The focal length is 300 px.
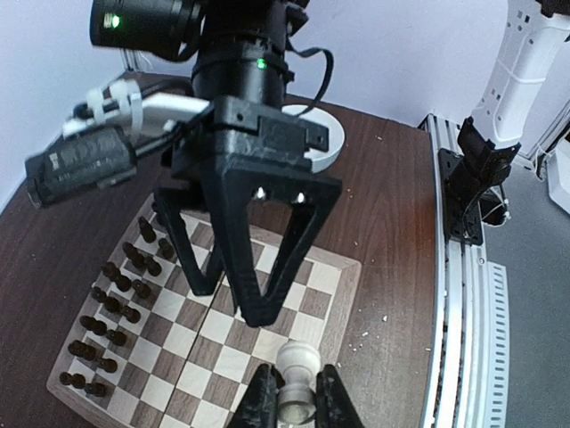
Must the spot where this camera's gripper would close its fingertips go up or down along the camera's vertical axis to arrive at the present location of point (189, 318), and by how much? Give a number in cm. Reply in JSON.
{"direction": "down", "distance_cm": 4.8}

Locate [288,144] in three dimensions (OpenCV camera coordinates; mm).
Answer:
(-2, -35, 133)

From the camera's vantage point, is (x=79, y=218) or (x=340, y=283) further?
(x=79, y=218)

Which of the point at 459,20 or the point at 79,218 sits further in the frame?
the point at 459,20

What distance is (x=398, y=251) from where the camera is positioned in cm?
39.0

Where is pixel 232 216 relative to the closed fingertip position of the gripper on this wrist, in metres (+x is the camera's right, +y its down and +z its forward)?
(-0.025, -0.055, 0.025)

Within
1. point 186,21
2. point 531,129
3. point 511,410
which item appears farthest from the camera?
point 531,129

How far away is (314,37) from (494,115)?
1.233ft

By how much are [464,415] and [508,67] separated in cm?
40.4

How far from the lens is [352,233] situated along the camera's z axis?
39.8 cm

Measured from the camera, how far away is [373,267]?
0.373 metres

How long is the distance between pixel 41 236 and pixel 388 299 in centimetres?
50.3

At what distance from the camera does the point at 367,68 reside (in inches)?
21.11

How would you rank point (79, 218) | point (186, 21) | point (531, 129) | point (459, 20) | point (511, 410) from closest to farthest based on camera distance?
1. point (186, 21)
2. point (511, 410)
3. point (79, 218)
4. point (459, 20)
5. point (531, 129)

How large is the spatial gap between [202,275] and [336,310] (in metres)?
0.172

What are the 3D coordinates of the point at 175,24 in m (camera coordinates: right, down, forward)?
(-0.067, -0.112, 0.136)

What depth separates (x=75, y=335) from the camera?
10.31 inches

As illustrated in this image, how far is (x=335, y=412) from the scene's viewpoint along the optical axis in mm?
64

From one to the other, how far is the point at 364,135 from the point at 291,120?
0.414 m

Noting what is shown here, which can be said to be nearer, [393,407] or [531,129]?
[393,407]

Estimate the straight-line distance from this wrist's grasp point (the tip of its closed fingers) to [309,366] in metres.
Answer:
0.008

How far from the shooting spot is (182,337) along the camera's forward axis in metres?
0.280

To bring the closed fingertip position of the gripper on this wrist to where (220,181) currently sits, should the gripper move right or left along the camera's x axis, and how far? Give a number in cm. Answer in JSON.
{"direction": "left", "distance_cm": 2.9}

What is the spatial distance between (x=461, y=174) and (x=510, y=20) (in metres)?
0.246

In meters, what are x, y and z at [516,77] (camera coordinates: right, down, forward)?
(0.238, -0.155, 0.233)

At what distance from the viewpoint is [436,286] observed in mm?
365

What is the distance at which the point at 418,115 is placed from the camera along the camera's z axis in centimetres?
59.3
